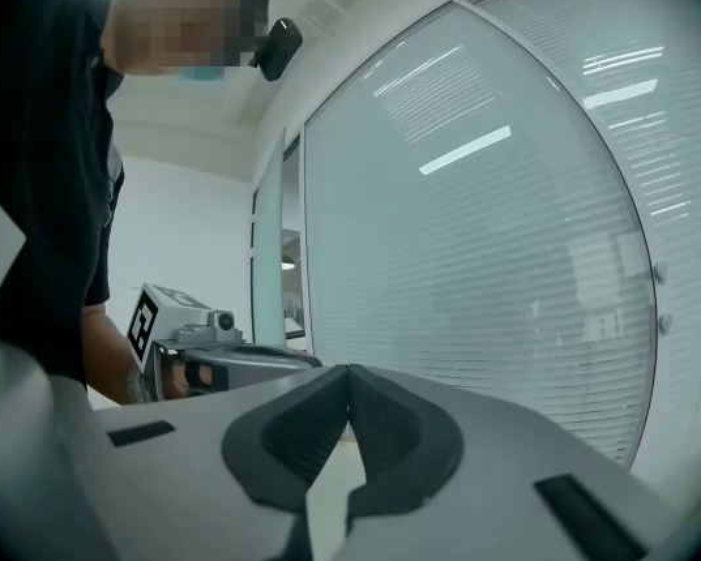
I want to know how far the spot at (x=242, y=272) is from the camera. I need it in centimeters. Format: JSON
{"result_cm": 164.8}
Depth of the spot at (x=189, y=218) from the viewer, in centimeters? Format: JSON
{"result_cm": 139.3}
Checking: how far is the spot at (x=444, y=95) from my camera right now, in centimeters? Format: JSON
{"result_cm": 44.2}
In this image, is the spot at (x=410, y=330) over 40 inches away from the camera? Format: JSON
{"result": false}
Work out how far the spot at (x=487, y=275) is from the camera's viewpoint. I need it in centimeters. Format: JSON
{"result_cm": 41.6}
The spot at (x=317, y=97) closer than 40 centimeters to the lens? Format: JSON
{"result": false}
